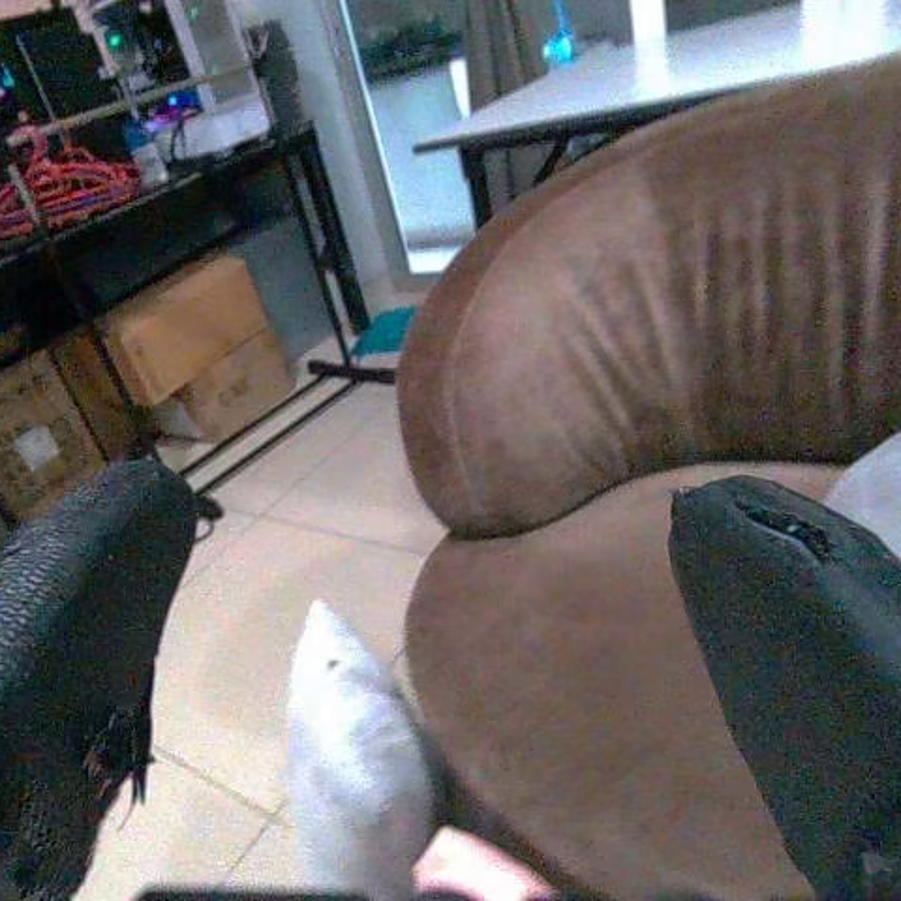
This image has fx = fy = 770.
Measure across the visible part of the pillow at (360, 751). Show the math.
Real span ≈ 12.5 cm
Edges: (290, 753), (421, 750)
Span in pixels = sqrt((421 - 290)^2 + (753 - 750)^2) = 131 px
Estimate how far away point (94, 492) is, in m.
0.09
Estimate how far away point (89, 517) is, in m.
0.08
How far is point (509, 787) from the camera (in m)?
0.60
